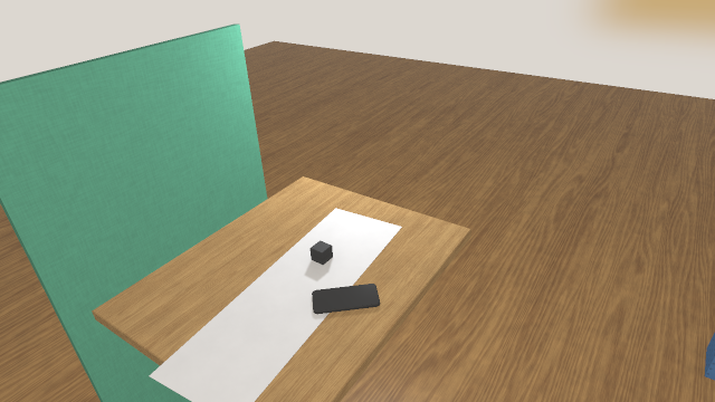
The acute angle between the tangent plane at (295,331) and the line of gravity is 90°.
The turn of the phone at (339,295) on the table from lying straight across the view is 8°.
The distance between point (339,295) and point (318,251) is 13 cm.
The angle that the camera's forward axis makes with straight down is 59°.
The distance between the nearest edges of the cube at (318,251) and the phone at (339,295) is 9 cm.
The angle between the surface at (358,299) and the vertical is 90°.
